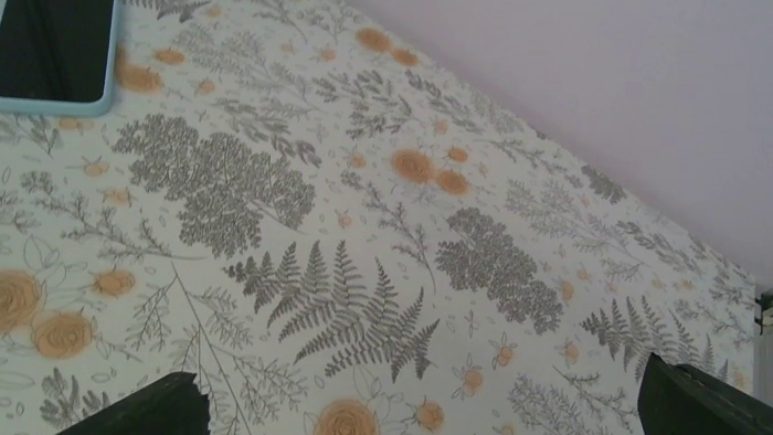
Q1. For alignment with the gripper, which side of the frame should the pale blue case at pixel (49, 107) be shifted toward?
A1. right

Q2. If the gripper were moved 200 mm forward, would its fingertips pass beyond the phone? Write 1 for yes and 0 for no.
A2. 0

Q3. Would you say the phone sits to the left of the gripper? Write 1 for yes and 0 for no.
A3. 1

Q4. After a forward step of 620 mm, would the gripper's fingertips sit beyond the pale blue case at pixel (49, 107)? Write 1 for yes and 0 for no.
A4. 1

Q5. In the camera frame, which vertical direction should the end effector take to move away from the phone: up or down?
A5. down

